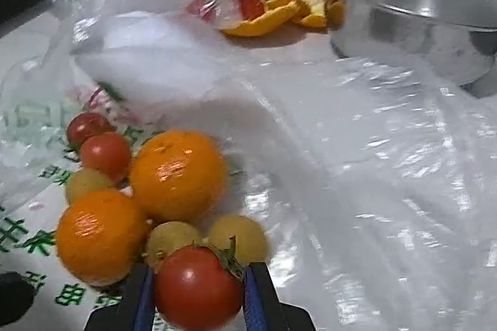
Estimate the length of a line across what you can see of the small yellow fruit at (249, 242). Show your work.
Physical size: about 2.5 cm
Edge pixels: (215, 222), (268, 254)
Size in pixels = sqrt((268 - 215)^2 + (254 - 222)^2) = 62 px
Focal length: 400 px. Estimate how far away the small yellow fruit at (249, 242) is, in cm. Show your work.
Distance from the camera = focal length * physical size / size in pixels = 400 * 2.5 / 62 = 16.1 cm
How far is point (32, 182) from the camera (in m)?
0.219
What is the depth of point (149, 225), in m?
0.163
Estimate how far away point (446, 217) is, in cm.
10.4
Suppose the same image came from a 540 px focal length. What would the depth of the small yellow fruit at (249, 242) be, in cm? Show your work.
Distance from the camera = focal length * physical size / size in pixels = 540 * 2.5 / 62 = 21.8 cm
